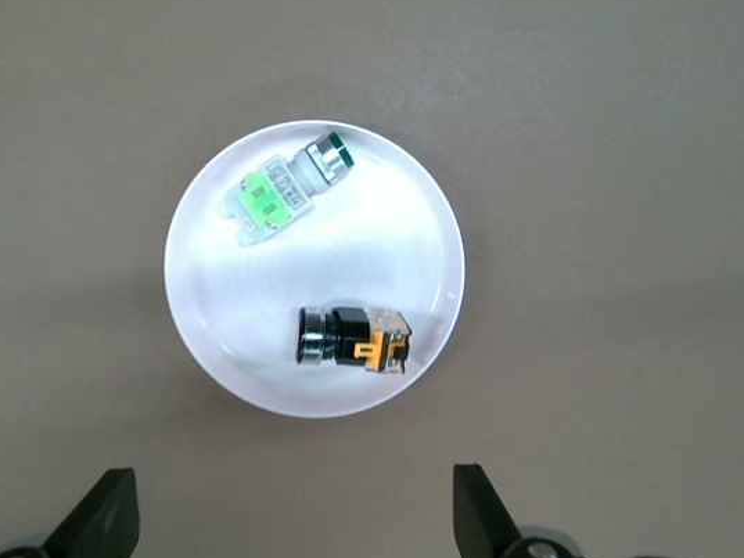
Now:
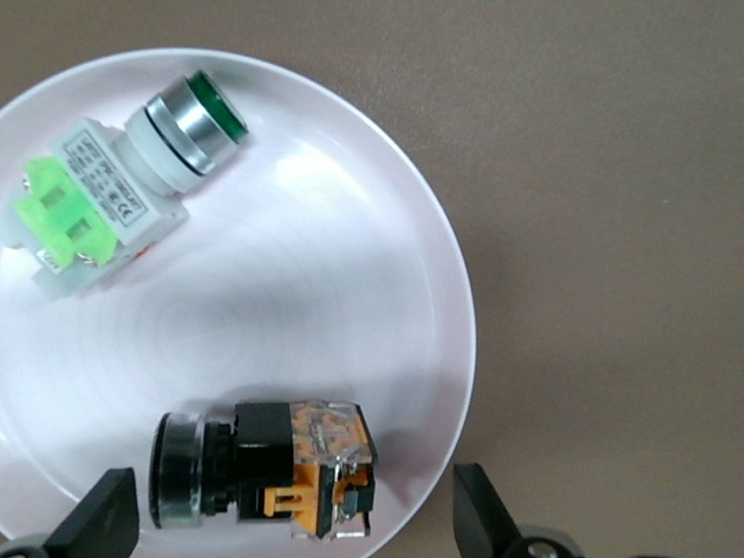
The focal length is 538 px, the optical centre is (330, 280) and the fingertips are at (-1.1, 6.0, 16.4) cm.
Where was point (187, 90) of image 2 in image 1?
[328, 141]
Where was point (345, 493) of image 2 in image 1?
[394, 350]
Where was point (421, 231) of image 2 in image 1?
[439, 221]
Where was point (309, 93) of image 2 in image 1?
[384, 145]
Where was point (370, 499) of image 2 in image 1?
[406, 354]
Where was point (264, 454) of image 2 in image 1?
[355, 327]
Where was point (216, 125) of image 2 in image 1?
[341, 159]
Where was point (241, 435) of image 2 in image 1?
[343, 318]
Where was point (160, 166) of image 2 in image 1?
[312, 179]
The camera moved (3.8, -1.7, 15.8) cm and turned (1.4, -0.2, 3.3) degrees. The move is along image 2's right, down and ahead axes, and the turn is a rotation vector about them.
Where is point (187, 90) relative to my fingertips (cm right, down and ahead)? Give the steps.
Match in image 1: (328, 141)
Lens distortion: small
Corrected for the turn = (328, 141) rotated by (-1.4, 0.2, -3.3) degrees = (322, 155)
Shift in x = 322 − 187 = 135 px
Pixels from centre = 322 − 330 = -8 px
Depth = (focal length × move right − pixels from centre × move ahead) ÷ shift = (538 × 3.8 − (-8) × 15.8) ÷ 135 = (2044.4 − (-126.4)) ÷ 135 = 2170.8 ÷ 135 = 16.1 cm
Right of the camera = (x − centre x) × depth ÷ focal length = (187 − 330) × 16.1 ÷ 538 = -4.3 cm
Down from the camera = (y − centre y) × depth ÷ focal length = (90 − 280) × 16.1 ÷ 538 = -5.7 cm
Offset = (right, down, depth) − fingertips = (-4.3, -5.7, 16.1) − (-1.1, 6.0, 16.4) = (-3.2, -11.7, -0.3) cm
Between the fingers? no
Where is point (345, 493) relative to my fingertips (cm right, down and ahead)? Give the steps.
Match in image 1: (394, 350)
Lens distortion: small
Corrected for the turn = (394, 350) rotated by (-1.4, 0.2, -3.3) degrees = (400, 360)
Shift in y = 360 − 493 = -133 px
Pixels from centre = 360 − 280 = 80 px
Depth = (focal length × move down − pixels from centre × move ahead) ÷ shift = (538 × (-1.7) − 80 × 15.8) ÷ (-133) = (-914.6 − 1264) ÷ (-133) = -2178.6 ÷ (-133) = 16.4 cm
Right of the camera = (x − centre x) × depth ÷ focal length = (345 − 330) × 16.4 ÷ 538 = 0.5 cm
Down from the camera = (y − centre y) × depth ÷ focal length = (493 − 280) × 16.4 ÷ 538 = 6.5 cm
Offset = (right, down, depth) − fingertips = (0.5, 6.5, 16.4) − (-1.1, 6.0, 16.4) = (1.6, 0.5, 0.0) cm
Between the fingers? yes
